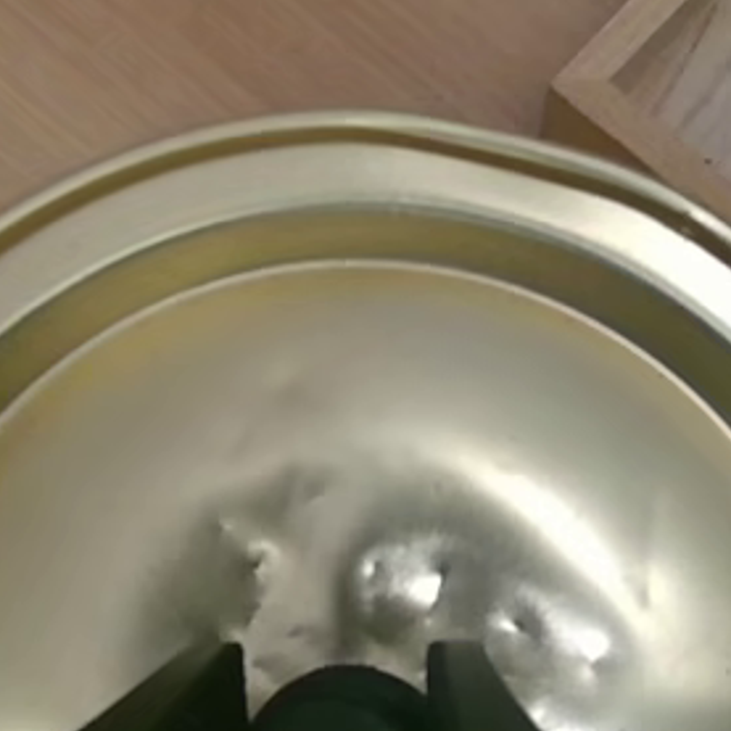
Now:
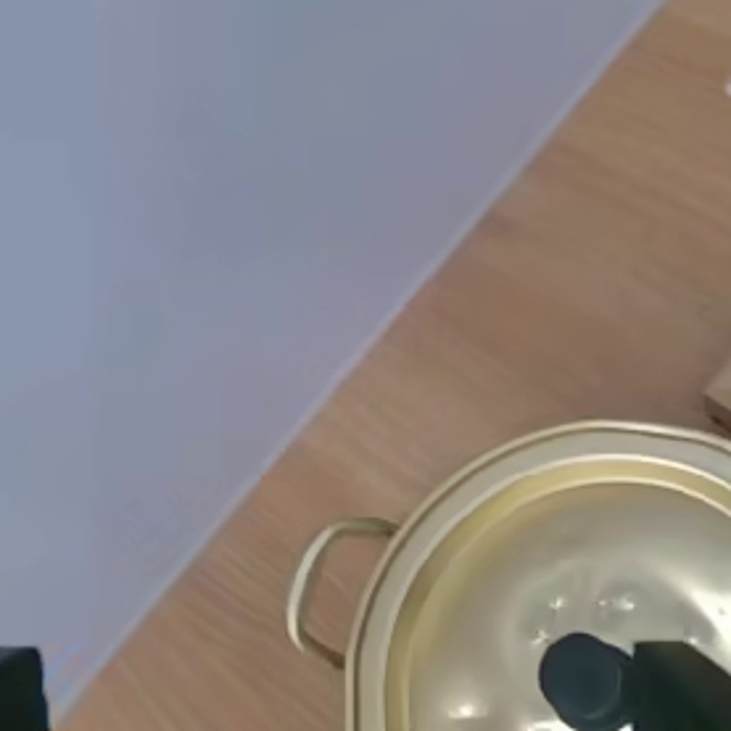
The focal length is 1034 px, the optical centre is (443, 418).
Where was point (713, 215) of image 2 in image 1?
out of view
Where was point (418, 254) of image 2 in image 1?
out of view
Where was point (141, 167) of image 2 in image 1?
out of view
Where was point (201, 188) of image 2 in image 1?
out of view
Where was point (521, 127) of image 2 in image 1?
out of view
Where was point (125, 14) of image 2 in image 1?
out of view
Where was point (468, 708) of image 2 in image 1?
out of view
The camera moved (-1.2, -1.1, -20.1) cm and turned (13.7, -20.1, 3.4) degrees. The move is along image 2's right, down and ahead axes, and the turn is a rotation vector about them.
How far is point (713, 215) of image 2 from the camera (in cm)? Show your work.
Same point in image 1: out of view, so can't triangulate
Depth ≈ 43.5 cm
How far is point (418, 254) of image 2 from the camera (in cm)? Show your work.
Same point in image 1: out of view, so can't triangulate
Depth ≈ 46.5 cm
